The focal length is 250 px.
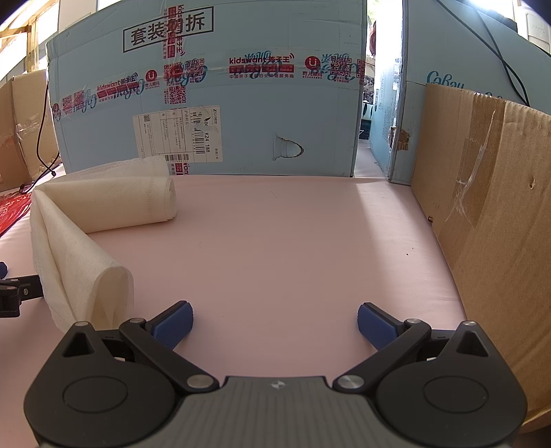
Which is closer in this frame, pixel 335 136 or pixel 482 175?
pixel 482 175

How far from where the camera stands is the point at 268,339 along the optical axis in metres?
0.141

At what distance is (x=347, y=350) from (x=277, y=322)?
4.5cm

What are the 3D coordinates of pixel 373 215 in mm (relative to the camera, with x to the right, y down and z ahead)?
(99, -30, 250)

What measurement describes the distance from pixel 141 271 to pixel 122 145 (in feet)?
0.773

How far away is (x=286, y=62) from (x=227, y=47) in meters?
0.073

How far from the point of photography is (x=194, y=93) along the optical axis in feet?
0.873

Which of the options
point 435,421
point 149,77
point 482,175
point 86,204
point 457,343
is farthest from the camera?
point 149,77

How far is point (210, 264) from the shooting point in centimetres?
19.3

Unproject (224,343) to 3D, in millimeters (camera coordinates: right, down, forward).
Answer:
(-30, 57, 140)

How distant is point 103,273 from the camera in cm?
10.3

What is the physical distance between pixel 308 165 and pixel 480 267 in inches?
9.27

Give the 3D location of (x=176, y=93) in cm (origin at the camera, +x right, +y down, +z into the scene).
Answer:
(-12.5, -19.0, 26.6)

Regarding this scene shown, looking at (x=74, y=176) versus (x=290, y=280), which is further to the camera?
(x=74, y=176)

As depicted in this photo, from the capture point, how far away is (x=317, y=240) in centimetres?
21.7

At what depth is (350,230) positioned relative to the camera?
228 mm

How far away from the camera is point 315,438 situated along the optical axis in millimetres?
39

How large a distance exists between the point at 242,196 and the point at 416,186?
21.1 centimetres

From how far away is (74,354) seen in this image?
61 mm

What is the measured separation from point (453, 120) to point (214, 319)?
0.821ft

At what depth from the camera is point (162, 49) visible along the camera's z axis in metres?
0.229

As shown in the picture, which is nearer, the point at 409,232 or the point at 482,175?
the point at 482,175

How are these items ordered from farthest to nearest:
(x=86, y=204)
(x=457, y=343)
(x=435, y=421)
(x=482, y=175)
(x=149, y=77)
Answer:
(x=149, y=77) > (x=86, y=204) > (x=482, y=175) > (x=457, y=343) > (x=435, y=421)
